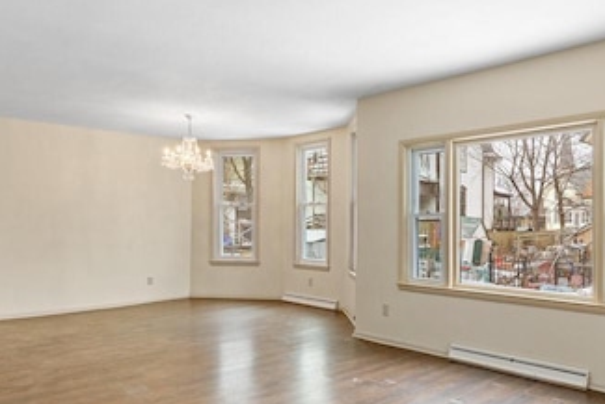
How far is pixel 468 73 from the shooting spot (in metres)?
4.57

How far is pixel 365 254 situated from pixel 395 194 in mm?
752

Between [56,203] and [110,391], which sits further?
[56,203]

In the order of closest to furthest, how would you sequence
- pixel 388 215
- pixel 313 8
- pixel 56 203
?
pixel 313 8
pixel 388 215
pixel 56 203

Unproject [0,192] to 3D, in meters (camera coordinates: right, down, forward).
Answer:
(-3.83, -0.08, 7.39)

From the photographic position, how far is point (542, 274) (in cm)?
405

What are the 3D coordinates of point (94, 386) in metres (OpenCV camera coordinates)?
(-1.58, 1.45, 4.16)

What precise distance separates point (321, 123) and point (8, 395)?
475cm

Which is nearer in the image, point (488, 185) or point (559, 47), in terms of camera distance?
point (559, 47)

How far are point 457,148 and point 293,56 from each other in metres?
1.73

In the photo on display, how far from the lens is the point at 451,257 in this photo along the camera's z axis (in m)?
4.70

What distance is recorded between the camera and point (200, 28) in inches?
153

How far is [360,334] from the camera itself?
550cm

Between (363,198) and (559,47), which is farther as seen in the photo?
(363,198)

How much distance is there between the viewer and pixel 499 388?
3640 mm

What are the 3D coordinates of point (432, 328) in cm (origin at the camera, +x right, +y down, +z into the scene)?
(130, 125, 475)

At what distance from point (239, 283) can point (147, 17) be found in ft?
18.4

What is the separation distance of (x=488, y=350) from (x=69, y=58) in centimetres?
441

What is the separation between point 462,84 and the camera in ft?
15.2

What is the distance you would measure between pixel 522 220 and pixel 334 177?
12.0ft

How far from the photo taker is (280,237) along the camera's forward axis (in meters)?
8.46

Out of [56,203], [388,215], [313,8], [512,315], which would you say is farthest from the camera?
[56,203]

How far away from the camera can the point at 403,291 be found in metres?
5.07
